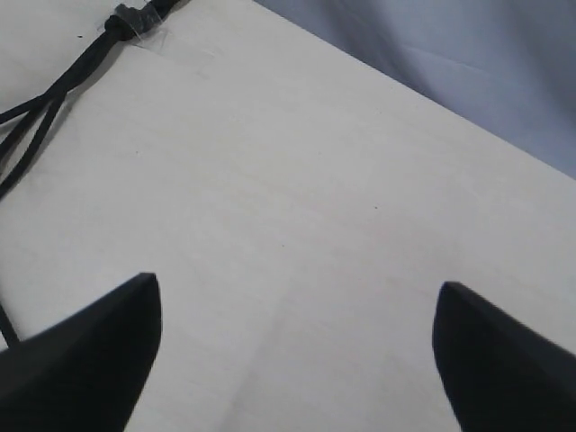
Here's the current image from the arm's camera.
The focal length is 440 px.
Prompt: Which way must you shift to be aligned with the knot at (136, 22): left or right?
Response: left

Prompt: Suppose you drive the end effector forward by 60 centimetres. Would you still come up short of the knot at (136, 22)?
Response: no

